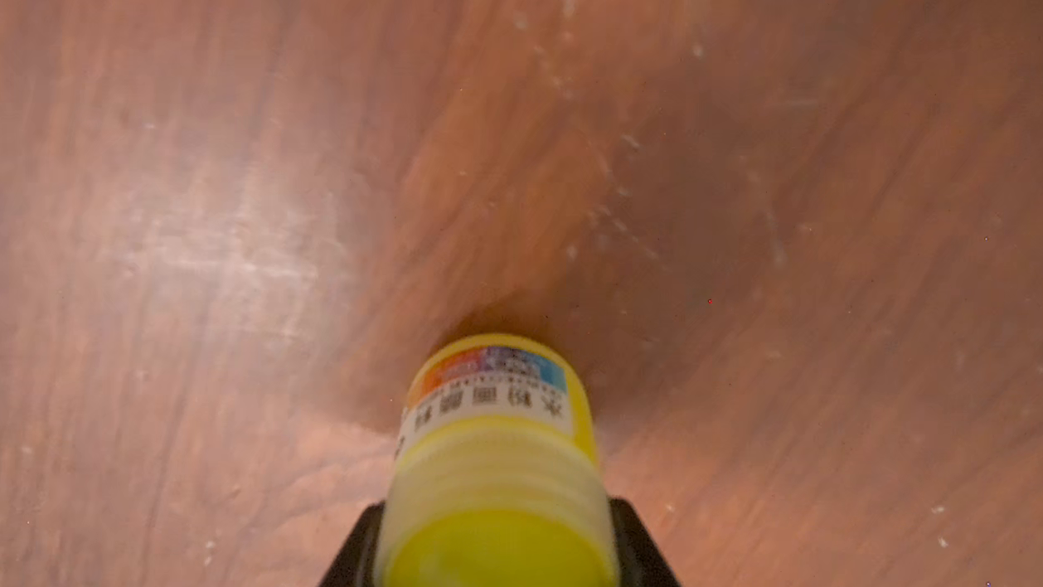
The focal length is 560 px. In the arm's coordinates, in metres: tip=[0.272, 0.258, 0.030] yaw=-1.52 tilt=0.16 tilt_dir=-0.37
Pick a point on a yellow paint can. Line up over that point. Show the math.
Yellow paint can: pixel (498, 505)
Going straight down, the gripper lands at: (507, 541)
Error right in the picture ≈ -0.003 m
Error up in the picture ≈ 0.024 m
Picture right, in the arm's axes = (cos(yaw), sin(yaw)) = (cos(-1.52), sin(-1.52)) = (0.051, -0.999)
Picture up, in the arm's axes = (-sin(yaw), cos(yaw)) = (0.999, 0.051)
Move = error right × picture right + error up × picture up = -0.003 × (0.051, -0.999) + 0.024 × (0.999, 0.051) = (0.024, 0.004) m
Goal = tip + move = (0.272, 0.258) + (0.024, 0.004) = (0.296, 0.262) m
Distance to move = √(0.024² + 0.004²) = 0.024 m
Lined up before the move (within 0.02 m)? 0.024 ≥ 0.02, so no
